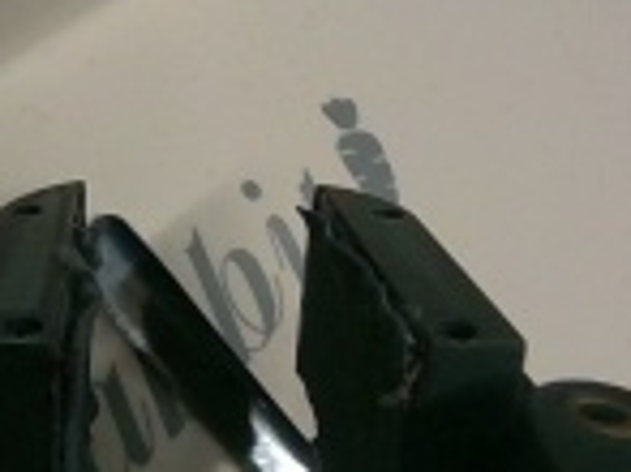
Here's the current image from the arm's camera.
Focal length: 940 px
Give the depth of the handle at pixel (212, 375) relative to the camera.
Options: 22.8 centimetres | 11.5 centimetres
11.5 centimetres
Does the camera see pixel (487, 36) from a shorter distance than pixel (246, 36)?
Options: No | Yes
No
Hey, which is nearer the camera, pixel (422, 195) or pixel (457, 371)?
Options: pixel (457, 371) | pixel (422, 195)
pixel (457, 371)
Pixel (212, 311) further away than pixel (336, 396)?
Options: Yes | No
Yes
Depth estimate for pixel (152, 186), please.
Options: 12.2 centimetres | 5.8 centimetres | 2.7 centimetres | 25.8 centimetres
12.2 centimetres
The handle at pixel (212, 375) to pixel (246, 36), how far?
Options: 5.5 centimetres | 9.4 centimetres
5.5 centimetres
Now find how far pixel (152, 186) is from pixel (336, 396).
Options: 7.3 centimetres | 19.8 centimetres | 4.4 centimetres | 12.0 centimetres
4.4 centimetres
